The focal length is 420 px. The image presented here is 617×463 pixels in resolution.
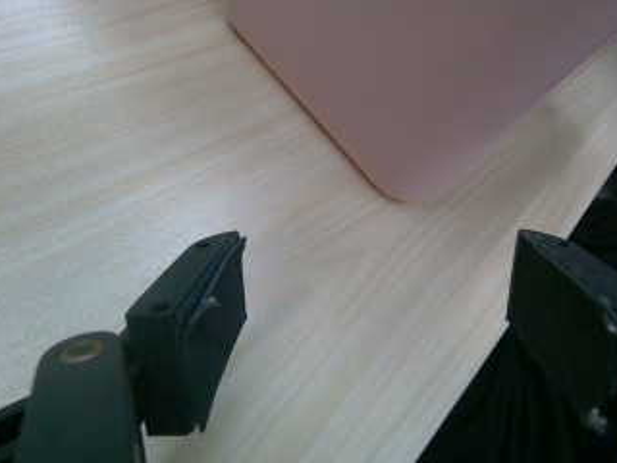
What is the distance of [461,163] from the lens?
0.561ft

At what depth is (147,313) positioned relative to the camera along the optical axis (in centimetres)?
7.0

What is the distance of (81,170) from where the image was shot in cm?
15.8

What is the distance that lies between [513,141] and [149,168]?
21.9 cm

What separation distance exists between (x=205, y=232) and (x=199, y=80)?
77 mm

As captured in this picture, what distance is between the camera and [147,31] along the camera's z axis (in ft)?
0.648

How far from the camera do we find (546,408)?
0.253 metres

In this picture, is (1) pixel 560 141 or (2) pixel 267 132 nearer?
(2) pixel 267 132

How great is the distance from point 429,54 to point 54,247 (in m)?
0.145

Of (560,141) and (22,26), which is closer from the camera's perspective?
(22,26)

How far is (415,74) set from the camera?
15.6cm

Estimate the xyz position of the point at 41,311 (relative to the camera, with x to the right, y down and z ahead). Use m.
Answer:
(-0.082, 0.025, 0.134)

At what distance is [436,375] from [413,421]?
22mm

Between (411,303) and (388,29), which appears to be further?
(411,303)

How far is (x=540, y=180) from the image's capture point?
25.2 centimetres

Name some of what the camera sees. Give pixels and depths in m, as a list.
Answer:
- pink box [440,78]: 0.150 m

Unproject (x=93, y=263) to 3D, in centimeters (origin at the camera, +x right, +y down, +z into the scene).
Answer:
(-7.2, 1.1, 14.6)

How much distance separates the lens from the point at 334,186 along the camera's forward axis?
19.5cm
